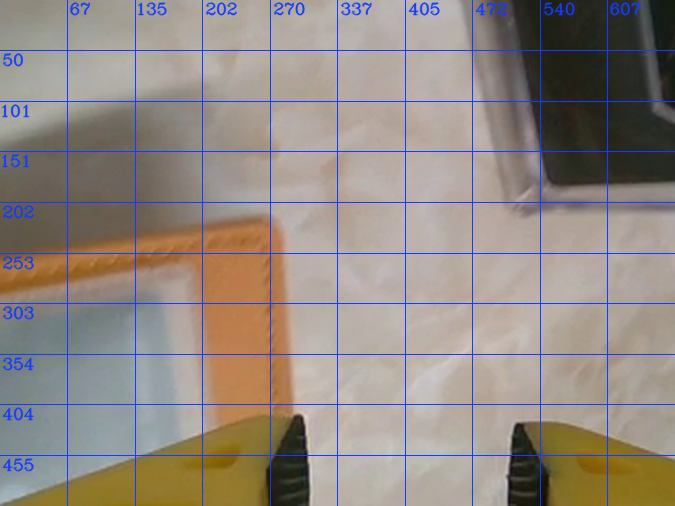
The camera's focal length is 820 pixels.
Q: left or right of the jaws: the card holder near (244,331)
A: Left.
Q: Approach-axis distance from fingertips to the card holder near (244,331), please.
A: Approximately 1.8 inches.
